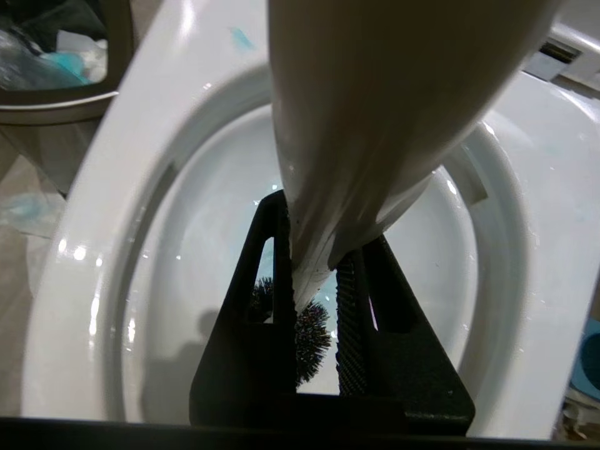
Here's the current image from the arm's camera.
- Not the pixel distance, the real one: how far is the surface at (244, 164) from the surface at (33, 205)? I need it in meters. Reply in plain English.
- About 0.453m, straight-line.
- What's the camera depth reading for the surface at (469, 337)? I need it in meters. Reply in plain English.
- I'd estimate 0.350m.
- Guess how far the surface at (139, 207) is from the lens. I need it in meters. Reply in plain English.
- Looks like 0.266m.
